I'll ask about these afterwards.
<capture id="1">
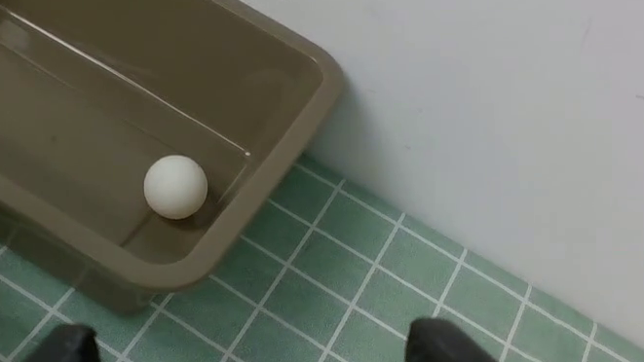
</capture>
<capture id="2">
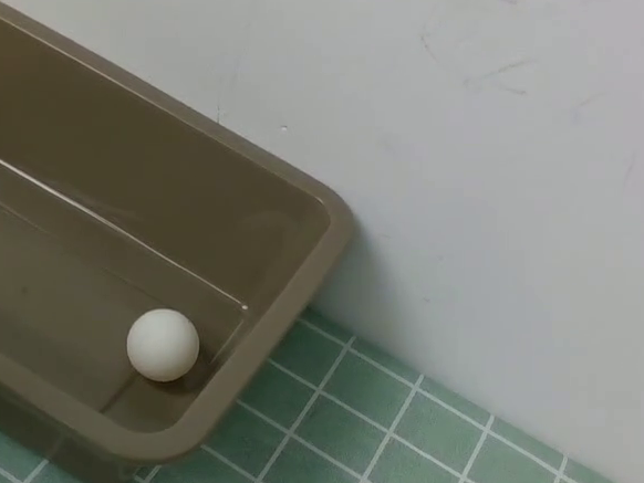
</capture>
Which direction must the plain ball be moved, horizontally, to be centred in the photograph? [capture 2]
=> Right.
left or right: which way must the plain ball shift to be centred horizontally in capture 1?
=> Right.
